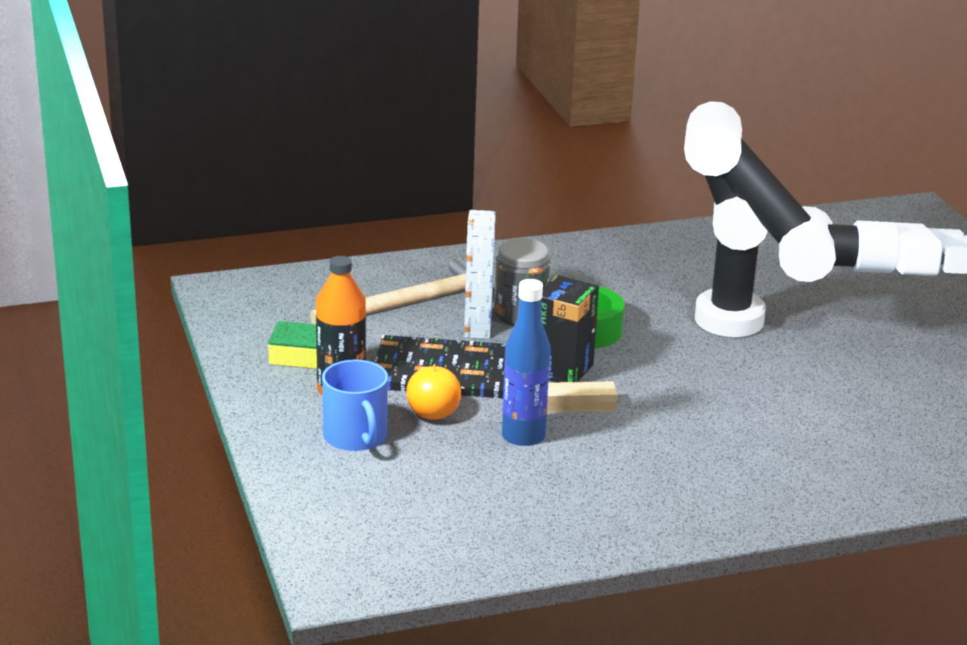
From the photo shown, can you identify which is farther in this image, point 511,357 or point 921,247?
point 921,247

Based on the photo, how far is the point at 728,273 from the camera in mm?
2723

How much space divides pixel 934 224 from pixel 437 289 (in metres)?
0.899

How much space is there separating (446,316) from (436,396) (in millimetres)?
320

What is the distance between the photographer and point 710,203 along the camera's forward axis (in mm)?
4771

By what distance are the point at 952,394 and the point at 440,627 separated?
1043 mm

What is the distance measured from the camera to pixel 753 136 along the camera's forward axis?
5169 millimetres

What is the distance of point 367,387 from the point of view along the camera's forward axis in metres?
2.497

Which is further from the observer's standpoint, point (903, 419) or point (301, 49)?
point (301, 49)

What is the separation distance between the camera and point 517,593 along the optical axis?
219.4 cm

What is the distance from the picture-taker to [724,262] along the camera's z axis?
2.720m

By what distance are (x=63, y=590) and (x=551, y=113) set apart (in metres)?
2.464

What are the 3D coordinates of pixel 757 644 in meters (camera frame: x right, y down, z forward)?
(0.478, 0.563, 3.196)

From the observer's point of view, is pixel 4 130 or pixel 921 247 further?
pixel 4 130

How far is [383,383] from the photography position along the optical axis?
7.975ft

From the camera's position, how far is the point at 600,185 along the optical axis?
4.848 metres

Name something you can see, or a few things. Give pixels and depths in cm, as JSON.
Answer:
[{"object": "book", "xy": [449, 355], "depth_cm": 265.2}, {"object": "block", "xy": [582, 397], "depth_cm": 254.3}]

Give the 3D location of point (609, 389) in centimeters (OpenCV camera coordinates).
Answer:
(17.6, 9.3, 255.7)
